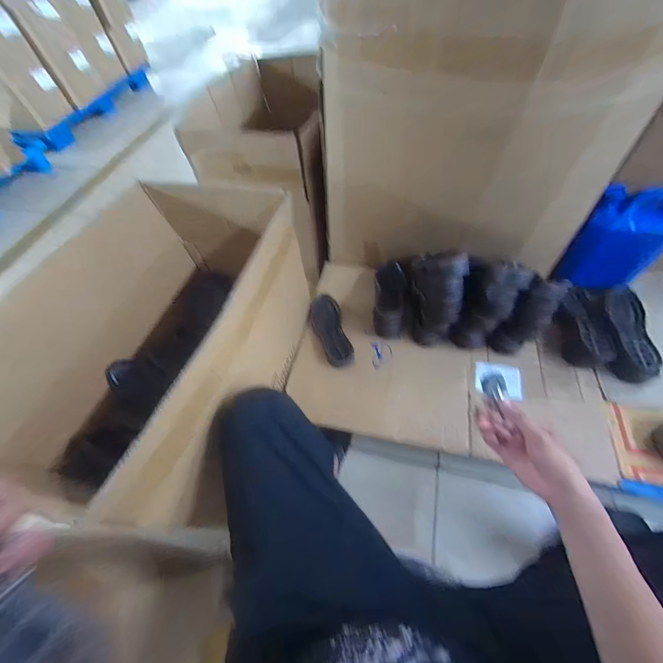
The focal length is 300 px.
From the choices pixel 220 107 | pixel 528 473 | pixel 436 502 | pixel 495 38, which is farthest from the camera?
pixel 220 107

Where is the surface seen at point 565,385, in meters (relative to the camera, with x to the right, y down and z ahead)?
(0.549, 0.127, 0.695)

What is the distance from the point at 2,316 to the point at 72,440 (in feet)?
0.909

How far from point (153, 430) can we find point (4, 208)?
7.893 feet

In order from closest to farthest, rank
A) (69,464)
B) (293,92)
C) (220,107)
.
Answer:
(69,464), (220,107), (293,92)

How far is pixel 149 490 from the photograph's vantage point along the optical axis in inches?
15.36

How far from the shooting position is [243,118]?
118.7 cm

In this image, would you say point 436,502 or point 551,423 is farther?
point 436,502

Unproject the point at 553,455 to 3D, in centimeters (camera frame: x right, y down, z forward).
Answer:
(24.9, 13.9, 33.3)

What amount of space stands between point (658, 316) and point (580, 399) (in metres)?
0.401

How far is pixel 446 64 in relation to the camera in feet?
1.574

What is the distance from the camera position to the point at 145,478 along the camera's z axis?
0.375 m

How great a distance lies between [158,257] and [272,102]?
39.04 inches

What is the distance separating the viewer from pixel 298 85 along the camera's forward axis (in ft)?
4.136

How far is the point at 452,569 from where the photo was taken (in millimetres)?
674

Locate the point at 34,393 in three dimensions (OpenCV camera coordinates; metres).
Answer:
(-0.568, 0.118, 0.567)

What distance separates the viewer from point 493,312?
0.654m

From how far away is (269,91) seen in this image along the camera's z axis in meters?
1.289

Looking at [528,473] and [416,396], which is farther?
[416,396]

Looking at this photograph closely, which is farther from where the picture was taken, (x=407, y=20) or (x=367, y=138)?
(x=367, y=138)

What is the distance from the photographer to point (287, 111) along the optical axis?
1337 mm

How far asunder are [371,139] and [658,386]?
0.828m

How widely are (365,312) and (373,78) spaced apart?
1.735ft
